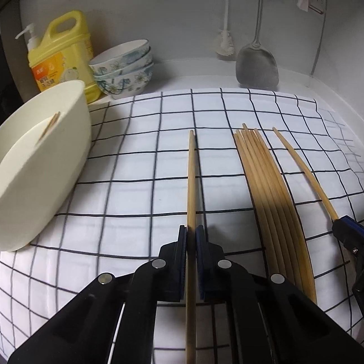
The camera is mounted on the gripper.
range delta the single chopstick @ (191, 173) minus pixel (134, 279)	10 centimeters
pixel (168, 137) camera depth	21 centimeters
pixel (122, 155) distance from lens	20 centimeters
